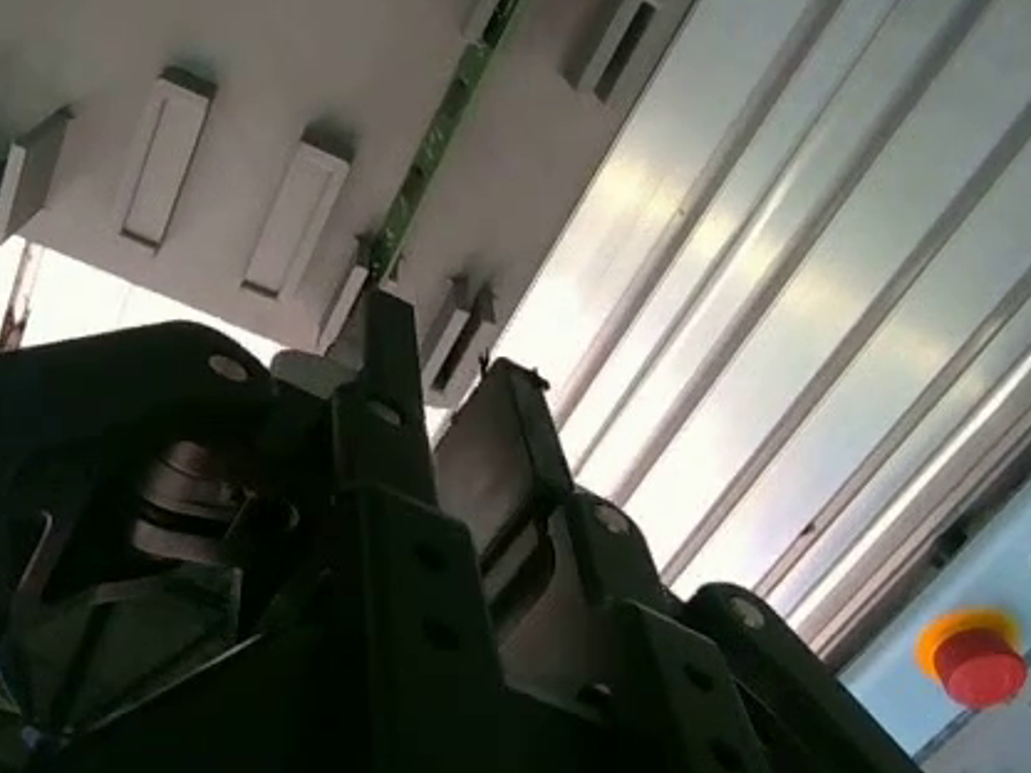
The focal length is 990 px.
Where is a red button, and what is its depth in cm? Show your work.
Location: (982, 672)
Edge pixels: (980, 630), (980, 707)
Apparent span = 707 - 630 = 77 px
Physical span ≈ 3.0 cm
Distance from the camera = focal length * physical span / apparent span = 990 * 3.0 / 77 = 38.6 cm
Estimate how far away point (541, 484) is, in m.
0.13
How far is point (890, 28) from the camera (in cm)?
29.6
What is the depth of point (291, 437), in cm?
11.4
